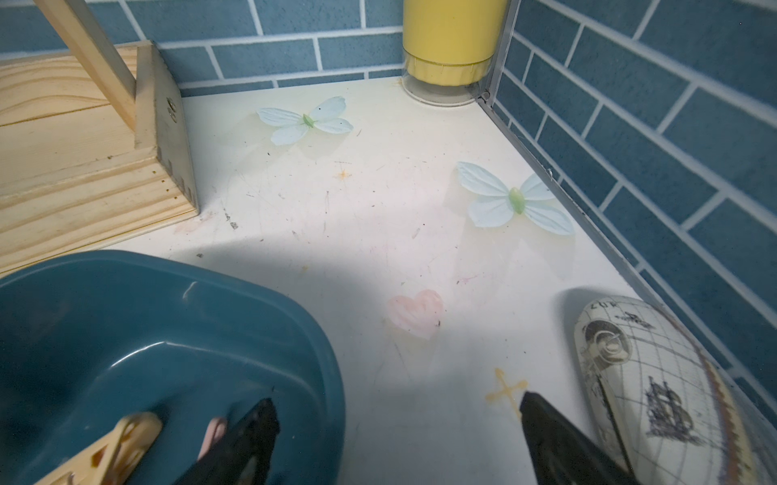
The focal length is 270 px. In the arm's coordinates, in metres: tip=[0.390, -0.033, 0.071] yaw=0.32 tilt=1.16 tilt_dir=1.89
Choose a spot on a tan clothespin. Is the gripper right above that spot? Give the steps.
Tan clothespin: pixel (110, 445)
Where the gripper would land: (393, 434)
Error right in the image ≈ -0.130 m
Error up in the image ≈ -0.007 m
Image right, in the arm's axes = (cos(yaw), sin(yaw)) = (cos(0.32), sin(0.32)) = (0.949, 0.315)
Image up, in the arm's axes = (-sin(yaw), cos(yaw)) = (-0.315, 0.949)
Move = error right × image right + error up × image up = -0.130 × (0.949, 0.315) + (-0.007) × (-0.315, 0.949) = (-0.121, -0.048) m
Target = tip + move = (0.390, -0.033) + (-0.121, -0.048) = (0.269, -0.081) m
Length of the move = √((-0.121)² + (-0.048)²) = 0.130 m
Lined up (within 0.02 m)? 0.130 ≥ 0.02, so no
